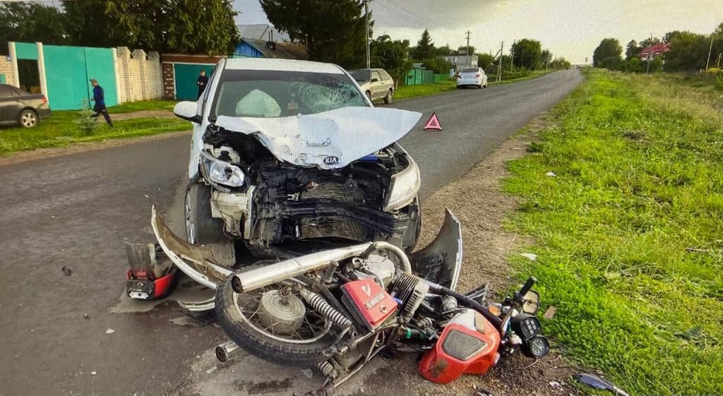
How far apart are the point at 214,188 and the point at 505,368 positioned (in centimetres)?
245

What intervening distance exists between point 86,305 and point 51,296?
379 millimetres

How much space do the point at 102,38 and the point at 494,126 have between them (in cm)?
2146

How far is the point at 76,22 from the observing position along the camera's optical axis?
24.8 metres

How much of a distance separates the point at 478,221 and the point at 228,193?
3.32 metres

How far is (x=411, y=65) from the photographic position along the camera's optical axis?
116 ft

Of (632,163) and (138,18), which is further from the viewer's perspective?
(138,18)

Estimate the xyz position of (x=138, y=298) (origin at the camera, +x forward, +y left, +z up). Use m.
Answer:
(3.58, 1.76, -0.80)

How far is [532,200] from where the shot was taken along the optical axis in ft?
20.8

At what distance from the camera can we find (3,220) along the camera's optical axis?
5363mm

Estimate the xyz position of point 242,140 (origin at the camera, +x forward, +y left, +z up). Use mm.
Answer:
(3861, 1011, 486)

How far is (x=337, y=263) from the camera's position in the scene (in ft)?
9.51

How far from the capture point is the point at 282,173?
355 cm

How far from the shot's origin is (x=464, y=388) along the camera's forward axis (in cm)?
270

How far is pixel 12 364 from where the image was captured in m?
2.80

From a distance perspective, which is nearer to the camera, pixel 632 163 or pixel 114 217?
pixel 114 217

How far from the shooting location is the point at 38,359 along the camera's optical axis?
2861mm

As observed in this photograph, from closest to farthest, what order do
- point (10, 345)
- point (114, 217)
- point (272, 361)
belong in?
point (272, 361)
point (10, 345)
point (114, 217)

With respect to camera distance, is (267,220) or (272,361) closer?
(272,361)

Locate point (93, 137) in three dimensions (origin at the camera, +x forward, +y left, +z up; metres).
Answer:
(11.65, 6.87, 1.56)

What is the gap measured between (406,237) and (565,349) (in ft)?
4.70

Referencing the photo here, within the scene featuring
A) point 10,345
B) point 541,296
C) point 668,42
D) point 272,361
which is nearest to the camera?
point 272,361

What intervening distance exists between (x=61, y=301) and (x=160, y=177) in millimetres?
4314
